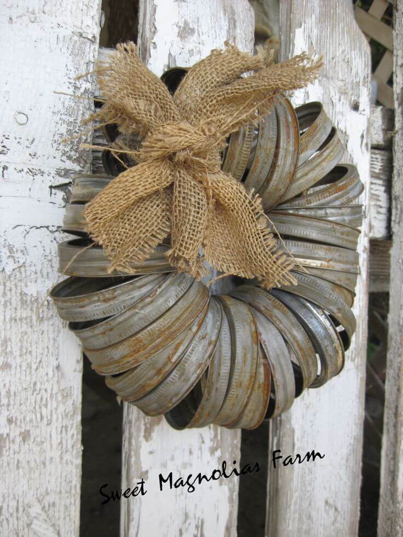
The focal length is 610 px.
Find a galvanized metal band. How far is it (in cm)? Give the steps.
Location: (239, 359)
Opposite edges: (234, 422), (241, 301)
Apparent size = sqrt((241 - 234)^2 + (422 - 301)^2) = 121 px
Real size ≈ 7.2 cm
Depth = focal length * real size / apparent size = 610 * 7.2 / 121 = 36.3 cm
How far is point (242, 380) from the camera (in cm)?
36.3
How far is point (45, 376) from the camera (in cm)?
40.9
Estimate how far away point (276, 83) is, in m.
0.338
